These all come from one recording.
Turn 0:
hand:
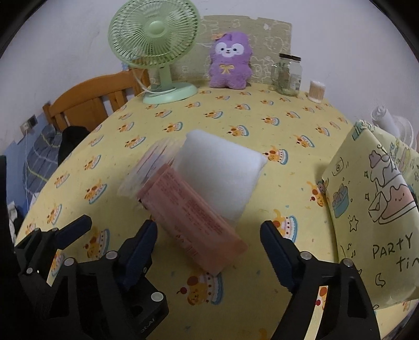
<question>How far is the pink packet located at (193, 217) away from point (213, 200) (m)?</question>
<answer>around 0.020 m</answer>
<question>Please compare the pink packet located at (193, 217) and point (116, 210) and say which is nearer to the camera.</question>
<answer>the pink packet located at (193, 217)</answer>
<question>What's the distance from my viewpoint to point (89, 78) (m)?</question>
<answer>around 0.526 m</answer>
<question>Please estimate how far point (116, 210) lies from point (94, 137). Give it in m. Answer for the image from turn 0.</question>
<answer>around 0.247 m</answer>
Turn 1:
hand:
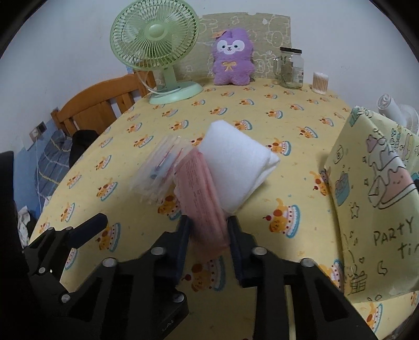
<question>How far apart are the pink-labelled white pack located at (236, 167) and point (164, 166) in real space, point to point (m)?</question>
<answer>around 0.095 m</answer>
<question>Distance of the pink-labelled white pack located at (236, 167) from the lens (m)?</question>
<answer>around 0.125 m</answer>
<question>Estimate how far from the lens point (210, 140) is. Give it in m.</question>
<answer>around 0.135 m</answer>
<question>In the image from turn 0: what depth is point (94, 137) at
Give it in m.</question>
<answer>around 0.298 m</answer>
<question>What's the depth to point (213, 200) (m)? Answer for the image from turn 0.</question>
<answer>around 0.121 m</answer>
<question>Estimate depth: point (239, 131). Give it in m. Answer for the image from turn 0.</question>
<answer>around 0.259 m</answer>
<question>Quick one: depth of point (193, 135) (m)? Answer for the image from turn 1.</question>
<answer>around 0.264 m</answer>
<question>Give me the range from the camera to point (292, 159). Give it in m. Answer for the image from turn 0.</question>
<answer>around 0.207 m</answer>
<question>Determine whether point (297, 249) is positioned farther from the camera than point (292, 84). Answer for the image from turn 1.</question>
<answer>no</answer>
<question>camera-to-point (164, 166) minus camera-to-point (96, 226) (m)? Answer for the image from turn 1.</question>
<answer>around 0.051 m</answer>
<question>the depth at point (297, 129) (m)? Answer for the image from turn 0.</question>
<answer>around 0.263 m</answer>
